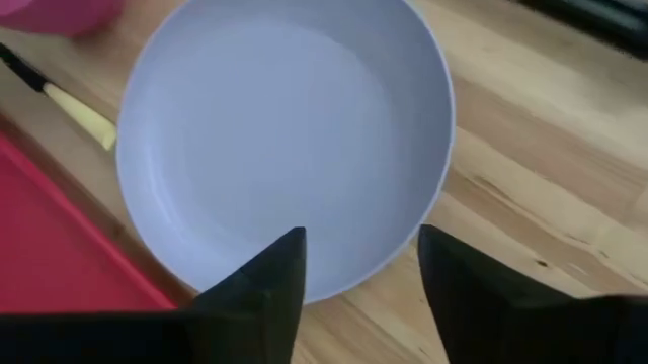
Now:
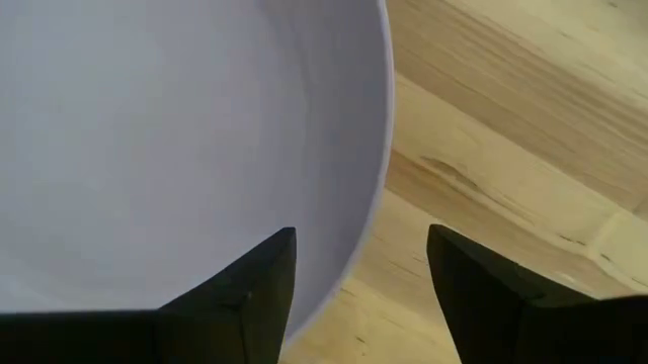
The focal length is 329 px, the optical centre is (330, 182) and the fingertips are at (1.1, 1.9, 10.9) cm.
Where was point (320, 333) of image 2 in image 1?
[386, 284]
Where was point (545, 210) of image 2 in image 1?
[555, 216]
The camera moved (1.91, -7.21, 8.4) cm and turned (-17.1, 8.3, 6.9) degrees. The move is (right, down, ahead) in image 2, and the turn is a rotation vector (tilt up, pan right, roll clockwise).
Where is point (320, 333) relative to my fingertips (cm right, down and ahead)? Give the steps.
In image 1: (386, 284)
Lens distortion: small
With the camera's turn undone = (386, 284) rotated by (17.1, -8.3, -6.9) degrees = (342, 178)
Shift in y = 178 - 333 = -155 px
Pixels from centre = 178 - 182 = -4 px
Depth = (focal length * move down - pixels from centre * move ahead) / shift = (329 * (-7.21) - (-4) * 8.4) / (-155) = (-2372.09 - (-33.6)) / (-155) = -2338.49 / (-155) = 15.1 cm
Right of the camera = (x - centre x) * depth / focal length = (320 - 330) * 15.1 / 329 = -0.5 cm
Down from the camera = (y - centre y) * depth / focal length = (333 - 182) * 15.1 / 329 = 6.9 cm
Offset = (right, down, depth) - fingertips = (-0.5, 6.9, 15.1) - (1.1, 1.9, 10.9) = (-1.6, 5.0, 4.2) cm
Between the fingers? no
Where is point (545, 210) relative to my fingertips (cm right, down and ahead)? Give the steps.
In image 1: (555, 216)
Lens distortion: small
With the camera's turn undone = (555, 216) rotated by (17.1, -8.3, -6.9) degrees = (492, 95)
Shift in y = 95 - 210 = -115 px
Pixels from centre = 95 - 182 = -87 px
Depth = (focal length * move down - pixels from centre * move ahead) / shift = (329 * (-7.21) - (-87) * 8.4) / (-115) = (-2372.09 - (-730.8)) / (-115) = -1641.29 / (-115) = 14.3 cm
Right of the camera ~ 9.5 cm
Down from the camera ~ 1.2 cm
Offset = (right, down, depth) - fingertips = (9.5, 1.2, 14.3) - (1.1, 1.9, 10.9) = (8.4, -0.7, 3.4) cm
Between the fingers? no
